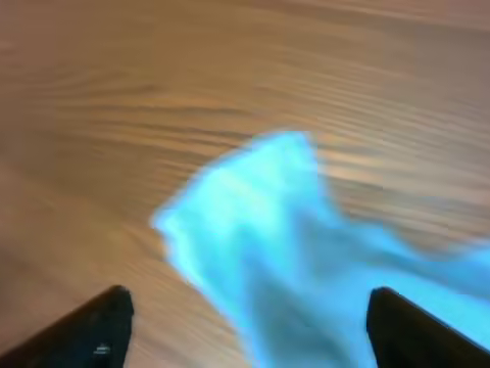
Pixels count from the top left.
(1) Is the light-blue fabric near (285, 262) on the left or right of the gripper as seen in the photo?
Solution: right
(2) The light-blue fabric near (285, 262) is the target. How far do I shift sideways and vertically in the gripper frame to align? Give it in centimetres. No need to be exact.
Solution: right 2, down 8
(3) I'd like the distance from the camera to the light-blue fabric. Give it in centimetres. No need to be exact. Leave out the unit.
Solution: 24
